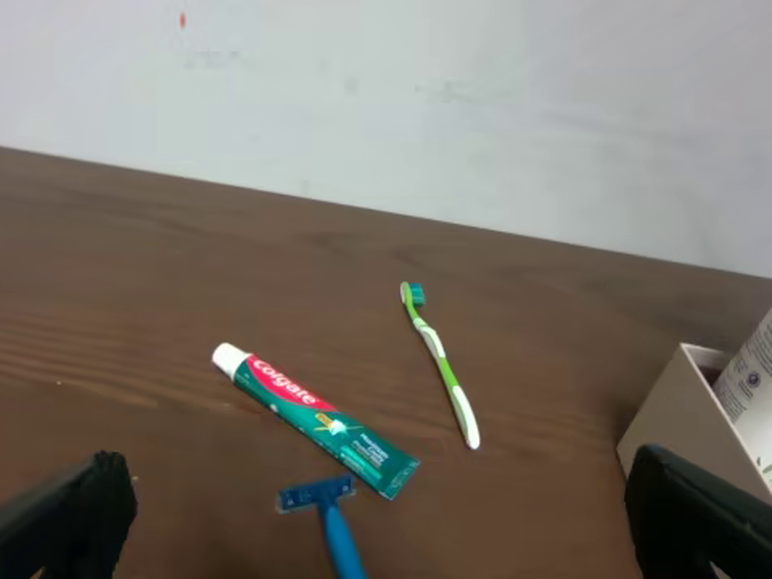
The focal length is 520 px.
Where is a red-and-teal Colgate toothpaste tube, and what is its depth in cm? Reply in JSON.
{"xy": [383, 465], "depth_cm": 29.3}
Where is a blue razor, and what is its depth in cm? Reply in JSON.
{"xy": [322, 492], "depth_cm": 28.1}
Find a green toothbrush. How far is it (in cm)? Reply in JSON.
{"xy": [412, 295], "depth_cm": 45.0}
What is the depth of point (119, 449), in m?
0.29
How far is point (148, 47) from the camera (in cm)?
53.2
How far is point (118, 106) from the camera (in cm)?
56.6
